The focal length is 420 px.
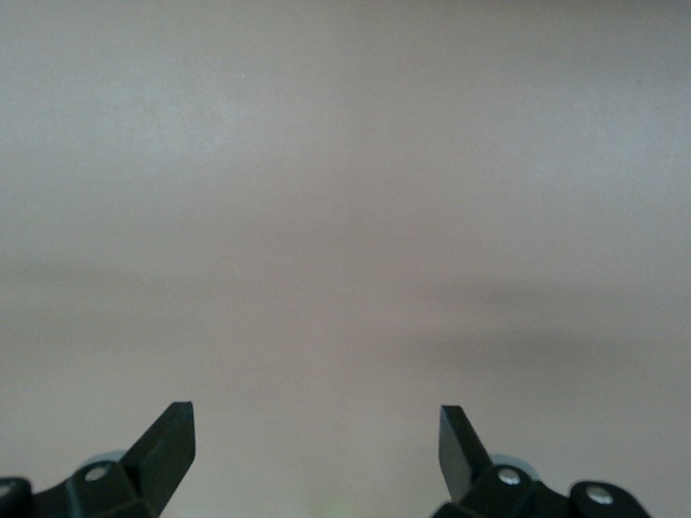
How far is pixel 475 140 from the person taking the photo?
539mm

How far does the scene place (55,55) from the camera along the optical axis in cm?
52.8

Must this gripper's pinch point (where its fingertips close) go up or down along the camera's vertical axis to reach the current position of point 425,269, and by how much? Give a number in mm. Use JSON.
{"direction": "up", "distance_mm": 48}

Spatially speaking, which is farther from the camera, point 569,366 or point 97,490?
point 569,366

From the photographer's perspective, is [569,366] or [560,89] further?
[569,366]

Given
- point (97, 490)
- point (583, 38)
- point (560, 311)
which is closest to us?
point (97, 490)

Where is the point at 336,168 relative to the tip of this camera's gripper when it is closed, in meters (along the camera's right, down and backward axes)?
(-0.005, -0.180, -0.385)

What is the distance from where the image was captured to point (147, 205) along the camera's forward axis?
56.2cm

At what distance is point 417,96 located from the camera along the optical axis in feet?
1.74

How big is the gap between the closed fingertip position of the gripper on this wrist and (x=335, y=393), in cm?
46.3

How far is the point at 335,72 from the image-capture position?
526 millimetres

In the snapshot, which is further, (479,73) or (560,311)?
(560,311)

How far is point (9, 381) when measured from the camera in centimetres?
61.3

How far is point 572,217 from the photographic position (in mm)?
554

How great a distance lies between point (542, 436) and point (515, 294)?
0.22 meters

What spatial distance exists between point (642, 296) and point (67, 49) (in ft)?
2.72

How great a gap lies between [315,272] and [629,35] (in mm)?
494

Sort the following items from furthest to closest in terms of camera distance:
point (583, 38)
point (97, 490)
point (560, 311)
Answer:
point (560, 311) > point (583, 38) > point (97, 490)

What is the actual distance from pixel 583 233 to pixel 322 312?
37.0 cm

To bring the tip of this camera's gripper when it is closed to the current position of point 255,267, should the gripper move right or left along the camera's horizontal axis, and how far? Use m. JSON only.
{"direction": "left", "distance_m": 0.117}

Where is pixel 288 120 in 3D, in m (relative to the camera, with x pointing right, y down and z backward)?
(-0.077, -0.181, -0.538)

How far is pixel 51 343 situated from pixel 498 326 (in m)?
0.64

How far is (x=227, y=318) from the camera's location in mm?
590

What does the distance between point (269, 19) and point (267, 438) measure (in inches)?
22.70

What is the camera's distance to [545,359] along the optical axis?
59.1cm

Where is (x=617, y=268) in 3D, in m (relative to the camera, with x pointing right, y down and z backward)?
(0.366, 0.010, -0.565)

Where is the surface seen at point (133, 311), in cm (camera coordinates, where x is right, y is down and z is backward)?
(-30.5, 7.2, -59.0)
